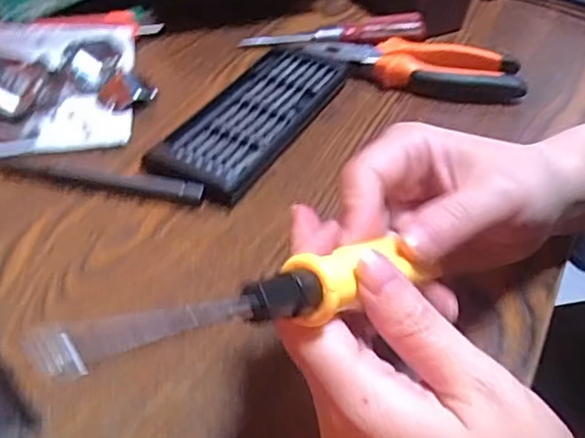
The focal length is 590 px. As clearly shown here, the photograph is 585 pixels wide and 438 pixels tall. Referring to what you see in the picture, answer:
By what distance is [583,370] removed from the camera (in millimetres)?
471

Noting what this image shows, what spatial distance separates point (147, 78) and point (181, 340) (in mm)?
220

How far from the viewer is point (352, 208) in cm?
20.9

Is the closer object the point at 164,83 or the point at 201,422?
the point at 201,422

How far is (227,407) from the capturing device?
249 mm

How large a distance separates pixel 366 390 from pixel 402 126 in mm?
126

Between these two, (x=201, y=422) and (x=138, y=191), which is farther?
(x=138, y=191)

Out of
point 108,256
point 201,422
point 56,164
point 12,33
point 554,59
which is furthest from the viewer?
point 554,59

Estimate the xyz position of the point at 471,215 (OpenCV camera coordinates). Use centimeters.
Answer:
(6.5, -0.1, 21.3)

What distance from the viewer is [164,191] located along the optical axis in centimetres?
33.3

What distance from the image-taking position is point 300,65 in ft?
1.37

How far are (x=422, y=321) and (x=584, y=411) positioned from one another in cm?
37.1

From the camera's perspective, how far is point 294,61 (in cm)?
42.2

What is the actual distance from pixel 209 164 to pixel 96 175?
6.6 cm

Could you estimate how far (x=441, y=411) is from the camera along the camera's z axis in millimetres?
158

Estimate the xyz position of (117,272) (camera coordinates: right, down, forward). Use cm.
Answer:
(-8.9, 2.7, 30.0)

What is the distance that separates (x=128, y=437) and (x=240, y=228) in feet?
0.42

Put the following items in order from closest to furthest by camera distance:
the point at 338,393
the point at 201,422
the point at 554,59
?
the point at 338,393, the point at 201,422, the point at 554,59

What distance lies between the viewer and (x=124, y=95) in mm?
390

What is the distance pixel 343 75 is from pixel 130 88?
14.7cm

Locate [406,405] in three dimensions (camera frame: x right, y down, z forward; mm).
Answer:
(31, 50, 158)

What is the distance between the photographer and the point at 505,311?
0.949 ft

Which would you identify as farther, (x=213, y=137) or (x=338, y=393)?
(x=213, y=137)
